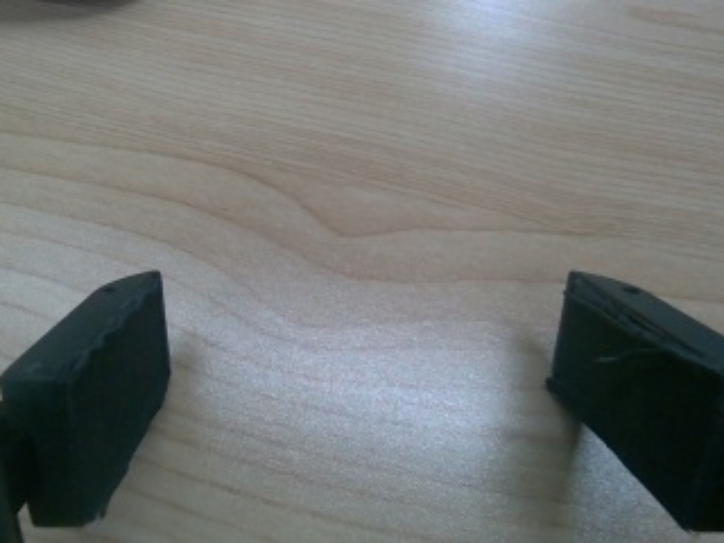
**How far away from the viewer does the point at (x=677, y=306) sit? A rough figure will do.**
0.12 m

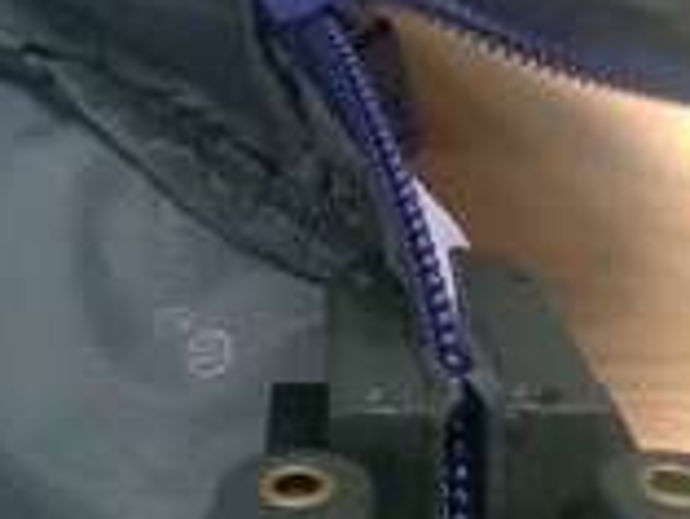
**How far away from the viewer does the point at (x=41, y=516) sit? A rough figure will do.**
0.16 m

